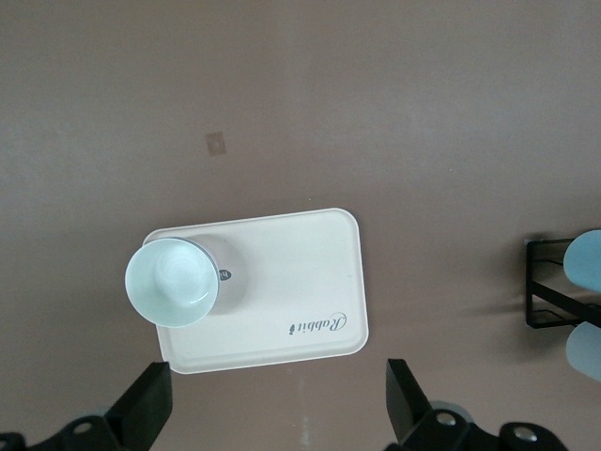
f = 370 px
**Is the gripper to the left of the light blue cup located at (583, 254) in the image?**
Yes.

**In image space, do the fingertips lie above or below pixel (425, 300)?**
Below.

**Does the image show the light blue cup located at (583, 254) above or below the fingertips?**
Above.

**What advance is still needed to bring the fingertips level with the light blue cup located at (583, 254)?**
10.8 in.

